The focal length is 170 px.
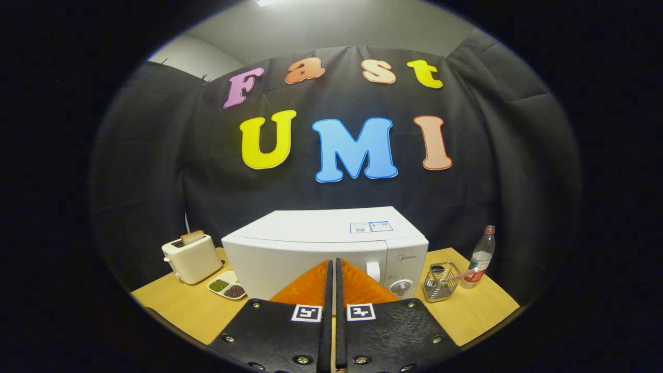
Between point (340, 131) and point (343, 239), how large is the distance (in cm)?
55.0

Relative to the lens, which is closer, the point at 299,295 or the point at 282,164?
the point at 299,295

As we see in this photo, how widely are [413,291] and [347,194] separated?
1.624 ft

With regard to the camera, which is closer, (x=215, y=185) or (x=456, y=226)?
(x=456, y=226)

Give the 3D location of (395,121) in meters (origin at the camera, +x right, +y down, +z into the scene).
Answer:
(0.253, -0.354, 0.639)

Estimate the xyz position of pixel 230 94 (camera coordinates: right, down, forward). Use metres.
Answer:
(-0.649, -0.691, 0.705)

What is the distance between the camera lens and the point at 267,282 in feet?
0.881

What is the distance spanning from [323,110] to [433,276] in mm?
798

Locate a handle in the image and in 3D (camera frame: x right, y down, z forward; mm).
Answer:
(373,272), at (55, 134, 222)

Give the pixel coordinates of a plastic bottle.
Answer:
[479, 257]

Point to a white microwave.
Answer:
[321, 248]

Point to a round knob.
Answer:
(401, 287)

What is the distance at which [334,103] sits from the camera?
666 millimetres

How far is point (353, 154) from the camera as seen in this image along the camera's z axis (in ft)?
2.190

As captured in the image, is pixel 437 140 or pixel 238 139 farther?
pixel 238 139

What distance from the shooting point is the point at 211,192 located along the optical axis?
0.726 metres

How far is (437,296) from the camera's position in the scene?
27.7cm

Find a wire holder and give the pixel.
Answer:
(438, 282)

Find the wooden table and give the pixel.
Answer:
(176, 305)

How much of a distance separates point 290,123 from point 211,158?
0.487 metres

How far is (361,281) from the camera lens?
0.338ft

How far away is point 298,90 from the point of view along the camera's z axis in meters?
0.688

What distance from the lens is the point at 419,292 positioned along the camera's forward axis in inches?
13.27
